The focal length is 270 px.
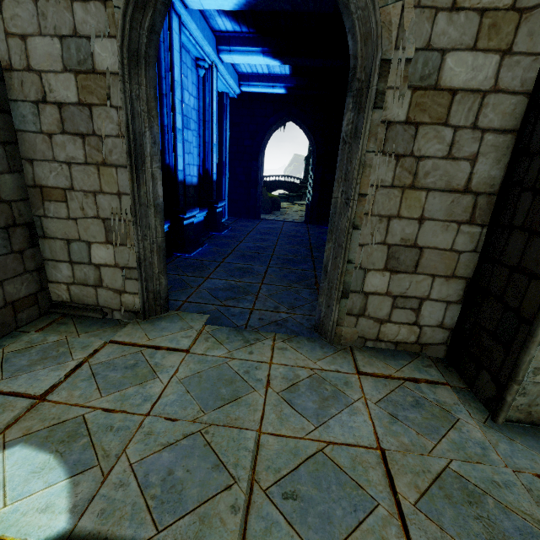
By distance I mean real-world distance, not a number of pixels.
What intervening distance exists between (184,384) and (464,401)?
314cm

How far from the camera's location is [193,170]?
29.9ft

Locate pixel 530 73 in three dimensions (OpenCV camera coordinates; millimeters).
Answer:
(2589, -1951, 2686)

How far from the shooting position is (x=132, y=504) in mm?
1832

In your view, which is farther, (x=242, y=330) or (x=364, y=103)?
(x=242, y=330)

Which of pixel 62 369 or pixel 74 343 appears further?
pixel 74 343

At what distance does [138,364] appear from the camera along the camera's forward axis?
10.5ft

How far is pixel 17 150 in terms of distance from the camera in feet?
11.3

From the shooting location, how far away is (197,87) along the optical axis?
8.82 metres

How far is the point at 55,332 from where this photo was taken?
3.72 meters

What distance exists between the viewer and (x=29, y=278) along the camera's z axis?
3754 mm

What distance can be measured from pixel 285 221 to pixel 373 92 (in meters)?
11.7

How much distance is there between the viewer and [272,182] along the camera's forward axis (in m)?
58.6

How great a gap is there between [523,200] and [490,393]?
202 centimetres

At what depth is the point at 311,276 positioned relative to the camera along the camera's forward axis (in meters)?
6.50

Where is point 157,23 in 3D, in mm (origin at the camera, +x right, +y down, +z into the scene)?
(-1289, -2824, 3090)

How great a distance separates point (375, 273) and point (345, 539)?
258cm

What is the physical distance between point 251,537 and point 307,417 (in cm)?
108

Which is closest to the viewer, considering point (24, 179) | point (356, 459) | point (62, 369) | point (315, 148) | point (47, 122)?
point (356, 459)

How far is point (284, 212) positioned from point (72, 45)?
16804 mm

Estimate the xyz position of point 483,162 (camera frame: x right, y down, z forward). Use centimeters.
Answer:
(235, -118, 296)

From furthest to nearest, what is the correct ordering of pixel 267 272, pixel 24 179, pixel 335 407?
1. pixel 267 272
2. pixel 24 179
3. pixel 335 407
